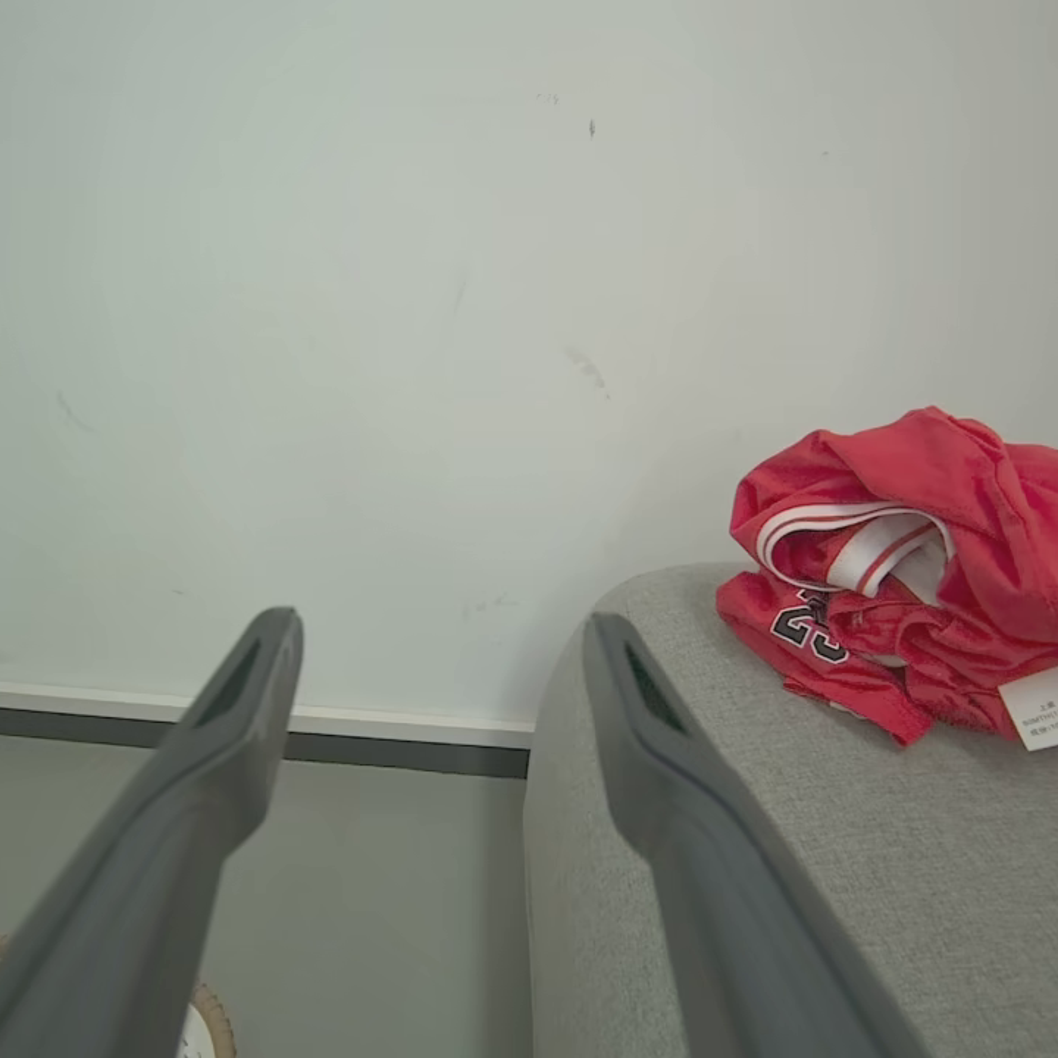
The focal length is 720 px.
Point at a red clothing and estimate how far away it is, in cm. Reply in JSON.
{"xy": [961, 581], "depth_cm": 29.7}
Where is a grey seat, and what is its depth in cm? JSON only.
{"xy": [983, 883], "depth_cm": 24.7}
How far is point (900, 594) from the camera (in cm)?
33.1
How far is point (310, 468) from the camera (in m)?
0.611
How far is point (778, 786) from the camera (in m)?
0.304
